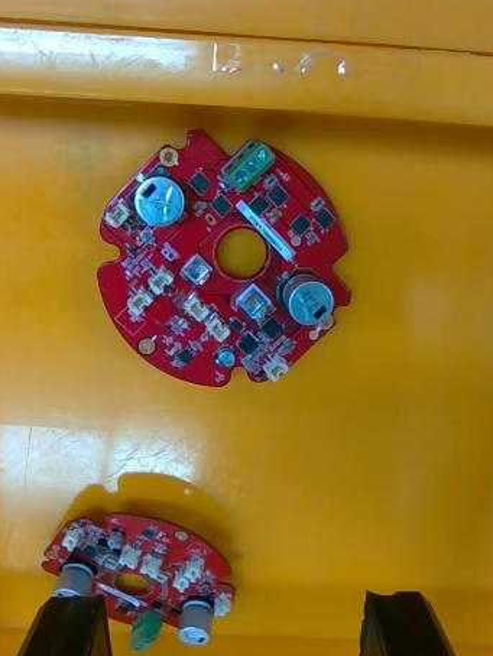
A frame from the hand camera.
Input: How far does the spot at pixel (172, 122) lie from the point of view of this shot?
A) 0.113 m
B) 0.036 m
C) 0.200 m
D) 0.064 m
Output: C
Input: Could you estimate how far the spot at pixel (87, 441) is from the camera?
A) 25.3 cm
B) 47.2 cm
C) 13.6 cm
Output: A
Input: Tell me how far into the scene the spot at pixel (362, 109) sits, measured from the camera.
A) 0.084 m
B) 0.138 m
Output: B
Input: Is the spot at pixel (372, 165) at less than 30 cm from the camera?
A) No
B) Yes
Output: B
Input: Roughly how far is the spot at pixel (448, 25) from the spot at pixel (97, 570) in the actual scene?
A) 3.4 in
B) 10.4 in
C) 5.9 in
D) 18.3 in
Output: B
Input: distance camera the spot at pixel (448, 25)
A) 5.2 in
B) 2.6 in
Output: A
